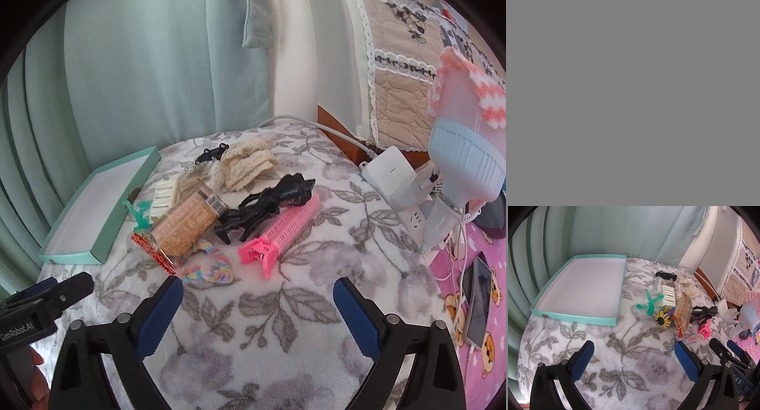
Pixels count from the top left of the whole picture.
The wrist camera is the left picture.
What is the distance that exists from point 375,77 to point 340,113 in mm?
102

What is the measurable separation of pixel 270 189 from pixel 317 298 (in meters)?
0.11

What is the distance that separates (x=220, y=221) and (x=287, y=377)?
16.0 cm

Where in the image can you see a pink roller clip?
(281, 230)

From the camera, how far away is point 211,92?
0.34 m

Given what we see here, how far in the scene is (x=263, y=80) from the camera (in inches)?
13.25

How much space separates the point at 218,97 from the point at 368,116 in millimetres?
302

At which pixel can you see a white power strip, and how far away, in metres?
(395, 186), 0.227 metres

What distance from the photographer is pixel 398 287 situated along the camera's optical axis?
138mm

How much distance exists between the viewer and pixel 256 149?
27.0 centimetres

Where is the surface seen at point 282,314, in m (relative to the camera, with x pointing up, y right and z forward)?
(-0.075, 0.021, 0.144)

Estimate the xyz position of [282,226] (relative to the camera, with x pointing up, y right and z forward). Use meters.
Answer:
(-0.004, 0.024, 0.185)

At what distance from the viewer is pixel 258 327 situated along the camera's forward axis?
0.14 metres

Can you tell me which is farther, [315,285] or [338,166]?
[338,166]

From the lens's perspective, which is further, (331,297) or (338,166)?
(338,166)

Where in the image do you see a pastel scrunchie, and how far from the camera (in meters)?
(207, 269), 0.145 meters

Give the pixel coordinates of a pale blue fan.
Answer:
(465, 161)

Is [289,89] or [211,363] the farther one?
[289,89]

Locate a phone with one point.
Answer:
(479, 303)

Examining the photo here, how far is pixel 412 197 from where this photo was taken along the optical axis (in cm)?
17.5

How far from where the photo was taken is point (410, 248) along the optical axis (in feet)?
0.53

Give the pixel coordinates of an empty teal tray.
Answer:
(79,255)

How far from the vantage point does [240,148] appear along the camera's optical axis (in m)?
0.26
